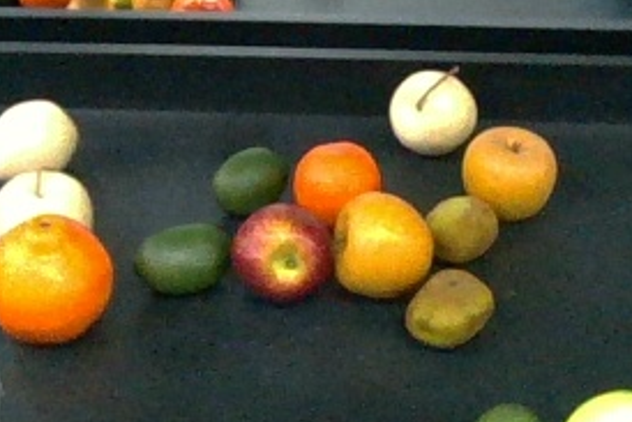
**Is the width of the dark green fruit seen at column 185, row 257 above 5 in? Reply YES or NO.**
NO

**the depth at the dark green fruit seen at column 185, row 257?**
0.750 m

